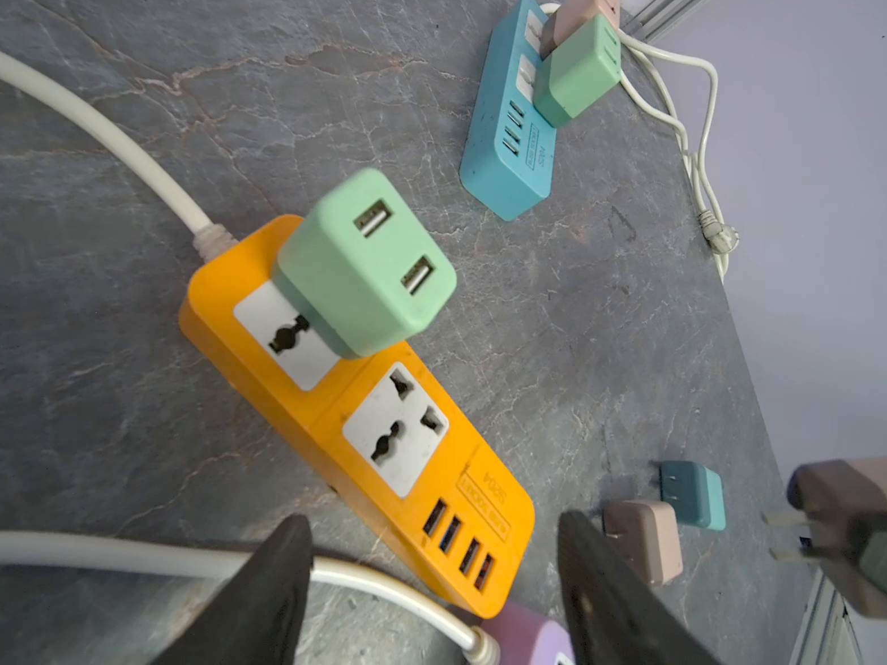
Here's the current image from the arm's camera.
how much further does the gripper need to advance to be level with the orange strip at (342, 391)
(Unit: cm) 4.6
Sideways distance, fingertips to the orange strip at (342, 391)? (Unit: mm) left: 28
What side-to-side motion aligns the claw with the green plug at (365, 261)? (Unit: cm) left: 1.4
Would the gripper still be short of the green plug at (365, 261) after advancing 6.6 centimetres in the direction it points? No.
